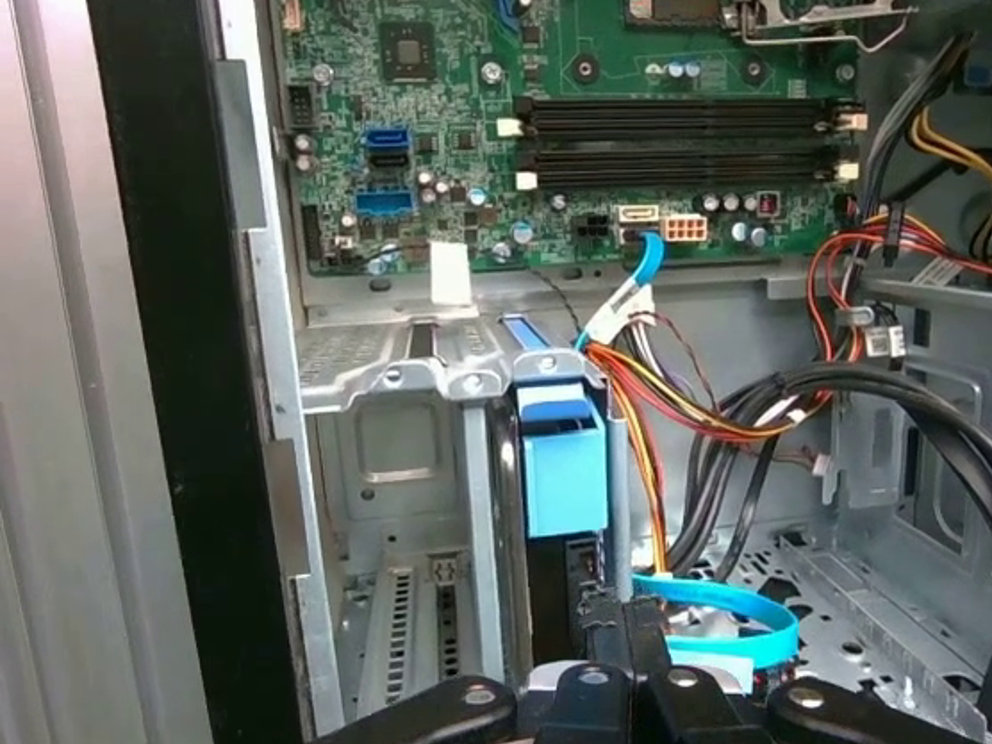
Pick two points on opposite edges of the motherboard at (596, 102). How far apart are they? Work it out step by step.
Real size ≈ 24.0 cm
Opposite edges: (282, 102), (853, 102)
Size in pixels = 853 - 282 = 571 px
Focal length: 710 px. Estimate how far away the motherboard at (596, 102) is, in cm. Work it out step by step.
Distance = focal length · real size / size in pixels = 710 · 24.0 / 571 = 29.8 cm
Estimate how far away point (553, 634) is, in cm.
19.0
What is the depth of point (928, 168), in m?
0.34
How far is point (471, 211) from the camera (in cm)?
29.6
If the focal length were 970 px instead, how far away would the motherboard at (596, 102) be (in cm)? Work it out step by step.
Distance = focal length · real size / size in pixels = 970 · 24.0 / 571 = 40.8 cm
